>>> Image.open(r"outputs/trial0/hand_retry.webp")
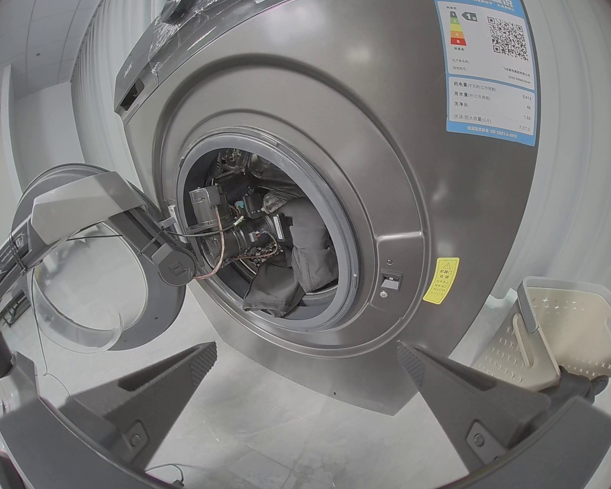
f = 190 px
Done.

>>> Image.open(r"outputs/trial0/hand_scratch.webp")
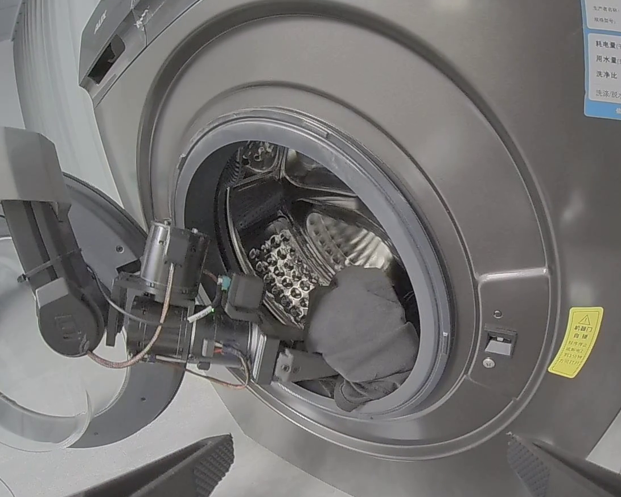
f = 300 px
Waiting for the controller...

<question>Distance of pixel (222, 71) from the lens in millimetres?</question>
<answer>213 millimetres</answer>
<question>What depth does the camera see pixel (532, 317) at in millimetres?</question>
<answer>140 millimetres</answer>
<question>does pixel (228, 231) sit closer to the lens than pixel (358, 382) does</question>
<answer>No</answer>
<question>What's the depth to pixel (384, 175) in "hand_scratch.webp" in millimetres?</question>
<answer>169 millimetres</answer>
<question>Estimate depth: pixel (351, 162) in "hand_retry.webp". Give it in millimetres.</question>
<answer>150 millimetres</answer>
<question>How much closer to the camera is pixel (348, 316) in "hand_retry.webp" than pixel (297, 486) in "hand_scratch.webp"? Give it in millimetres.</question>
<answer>246 millimetres</answer>
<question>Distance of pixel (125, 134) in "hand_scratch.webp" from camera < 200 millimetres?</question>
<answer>No</answer>
